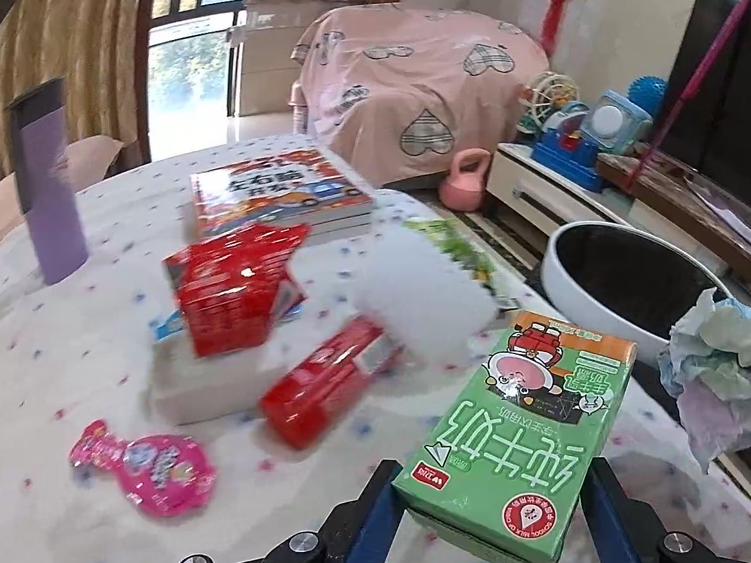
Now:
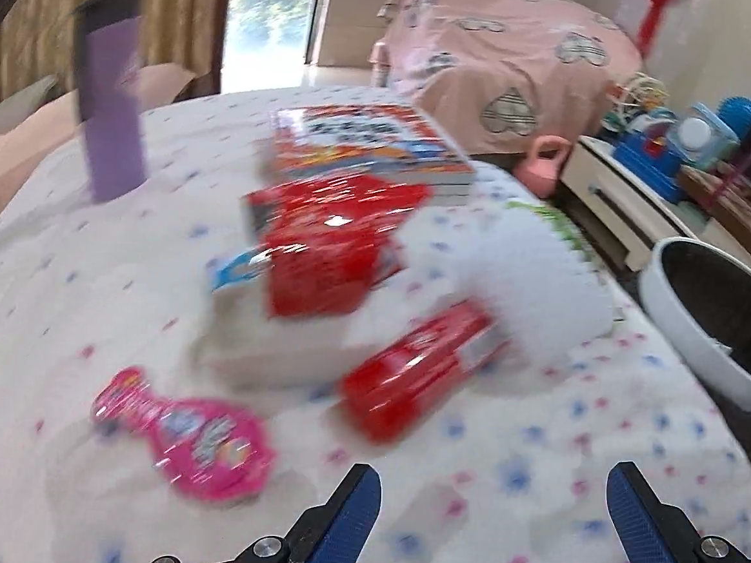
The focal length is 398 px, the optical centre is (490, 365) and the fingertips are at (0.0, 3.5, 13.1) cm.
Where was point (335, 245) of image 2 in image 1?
[233, 289]
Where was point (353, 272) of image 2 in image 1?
[252, 309]
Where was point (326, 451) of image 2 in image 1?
[257, 463]
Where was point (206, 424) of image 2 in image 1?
[158, 455]
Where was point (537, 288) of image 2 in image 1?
[415, 293]
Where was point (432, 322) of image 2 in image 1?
[331, 340]
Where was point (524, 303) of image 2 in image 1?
[406, 309]
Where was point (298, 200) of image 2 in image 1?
[200, 257]
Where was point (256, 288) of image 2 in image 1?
[184, 336]
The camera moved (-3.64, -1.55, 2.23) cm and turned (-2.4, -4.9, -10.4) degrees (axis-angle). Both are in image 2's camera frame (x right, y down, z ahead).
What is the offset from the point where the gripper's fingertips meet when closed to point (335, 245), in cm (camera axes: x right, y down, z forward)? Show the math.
In image 1: (233, 289)
Lens distortion: too large to triangulate
Depth by eye ~ 13.1 cm
Right of the camera ~ -5.6 cm
Down from the camera ~ -4.3 cm
From the fingertips = (right, down, depth) - fingertips = (-5.6, -4.3, 13.1) - (0.0, 3.5, 13.1) = (-5.6, -7.8, 0.0) cm
Is that point where the fingertips would close? no
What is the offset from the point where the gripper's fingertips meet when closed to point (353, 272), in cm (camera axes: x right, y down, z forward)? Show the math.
In image 1: (252, 309)
Lens distortion: too large to triangulate
Depth by eye ~ 14.1 cm
Right of the camera ~ -5.1 cm
Down from the camera ~ -3.5 cm
From the fingertips = (right, down, depth) - fingertips = (-5.1, -3.5, 14.1) - (0.0, 3.5, 13.1) = (-5.1, -7.0, 1.0) cm
Is that point where the fingertips would close? no
